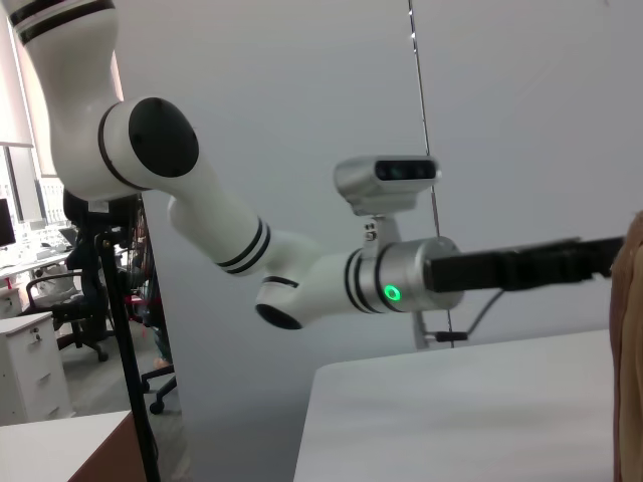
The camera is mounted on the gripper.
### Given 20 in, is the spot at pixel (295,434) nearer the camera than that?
no

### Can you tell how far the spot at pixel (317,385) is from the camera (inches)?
29.4 in

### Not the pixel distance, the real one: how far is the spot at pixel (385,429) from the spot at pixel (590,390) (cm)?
21.7 cm

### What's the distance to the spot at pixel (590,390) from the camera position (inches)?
24.9 in

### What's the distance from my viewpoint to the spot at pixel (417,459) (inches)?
21.0 in

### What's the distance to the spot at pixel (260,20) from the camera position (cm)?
78.9 cm

